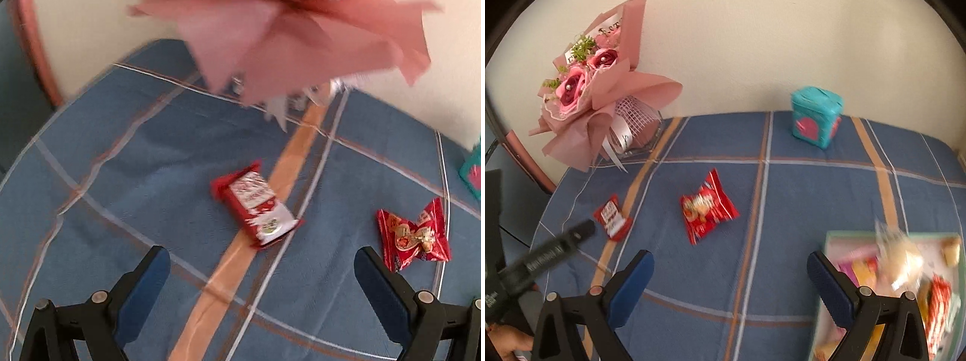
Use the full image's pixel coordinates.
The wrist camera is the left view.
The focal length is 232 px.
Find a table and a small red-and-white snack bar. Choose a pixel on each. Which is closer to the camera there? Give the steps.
Table: pixel (211, 138), depth: about 27.0 cm
Small red-and-white snack bar: pixel (256, 202), depth: about 20.5 cm
Comparison: 20.5 < 27.0
Answer: small red-and-white snack bar
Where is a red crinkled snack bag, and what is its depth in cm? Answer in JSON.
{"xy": [414, 235], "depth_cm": 18.4}
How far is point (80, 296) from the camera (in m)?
0.152
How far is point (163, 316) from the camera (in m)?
0.160
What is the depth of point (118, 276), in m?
0.171
